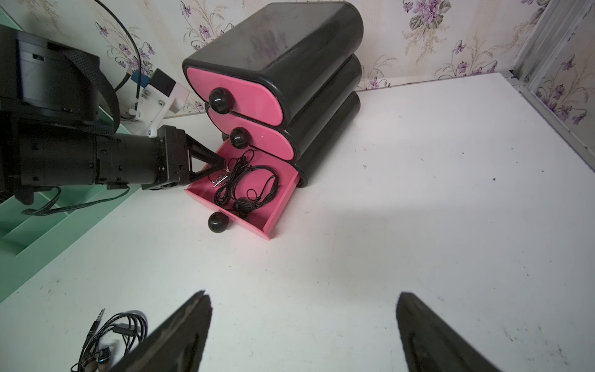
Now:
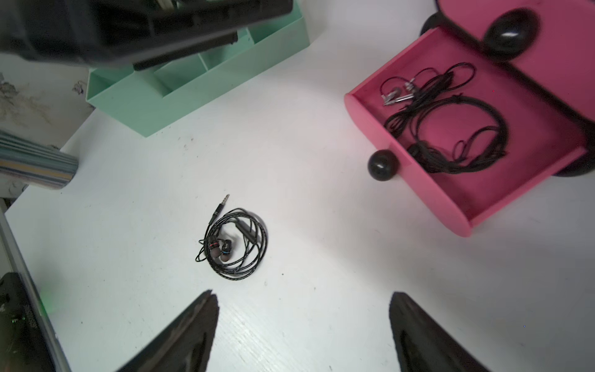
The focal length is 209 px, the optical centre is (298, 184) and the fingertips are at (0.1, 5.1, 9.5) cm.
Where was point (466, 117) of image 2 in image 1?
[259, 176]
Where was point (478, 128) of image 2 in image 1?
[267, 179]
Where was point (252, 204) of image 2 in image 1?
[129, 303]
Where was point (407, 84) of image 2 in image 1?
[226, 170]
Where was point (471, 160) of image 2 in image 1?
[265, 197]
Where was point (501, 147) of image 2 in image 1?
[276, 184]
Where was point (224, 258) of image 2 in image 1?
[103, 368]
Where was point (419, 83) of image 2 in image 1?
[231, 167]
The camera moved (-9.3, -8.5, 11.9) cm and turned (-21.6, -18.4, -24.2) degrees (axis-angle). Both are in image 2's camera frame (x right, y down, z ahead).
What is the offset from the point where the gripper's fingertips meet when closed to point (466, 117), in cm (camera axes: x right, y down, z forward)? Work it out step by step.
Match in image 1: (259, 176)
Lens distortion: small
Corrected for the turn = (259, 176) rotated by (21.6, 18.4, 24.2) degrees = (350, 91)
Disparity in x = 350 − 466 = -116 px
Pixels from centre = 350 − 298 = 52 px
Depth = (focal length × move right − pixels from centre × move ahead) ÷ disparity = (209 × (-9.3) − 52 × 11.9) ÷ (-116) = (-1943.7 − 618.8) ÷ (-116) = -2562.5 ÷ (-116) = 22.1 cm
Right of the camera ≈ 17.8 cm
Down from the camera ≈ -6.7 cm
Offset = (right, down, depth) − fingertips = (17.8, -6.7, 22.1) − (0.1, 5.1, 9.5) = (17.7, -11.8, 12.6) cm
Between the fingers? no
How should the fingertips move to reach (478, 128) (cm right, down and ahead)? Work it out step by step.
Match in image 1: (267, 179)
Lens distortion: small
Corrected for the turn = (267, 179) rotated by (21.6, 18.4, 24.2) degrees = (357, 98)
Disparity in x = 357 − 478 = -121 px
Pixels from centre = 357 − 298 = 59 px
Depth = (focal length × move right − pixels from centre × move ahead) ÷ disparity = (209 × (-9.3) − 59 × 11.9) ÷ (-121) = (-1943.7 − 702.1) ÷ (-121) = -2645.8 ÷ (-121) = 21.9 cm
Right of the camera ≈ 18.9 cm
Down from the camera ≈ -5.5 cm
Offset = (right, down, depth) − fingertips = (18.9, -5.5, 21.9) − (0.1, 5.1, 9.5) = (18.8, -10.6, 12.4) cm
Between the fingers? no
